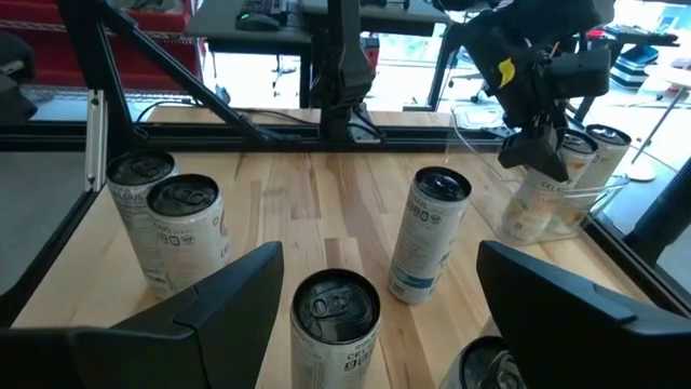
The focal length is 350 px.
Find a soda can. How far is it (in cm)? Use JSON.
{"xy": [184, 199], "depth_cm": 28.9}
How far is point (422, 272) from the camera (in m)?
0.37
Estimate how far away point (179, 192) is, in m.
0.29
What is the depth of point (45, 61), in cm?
222.8
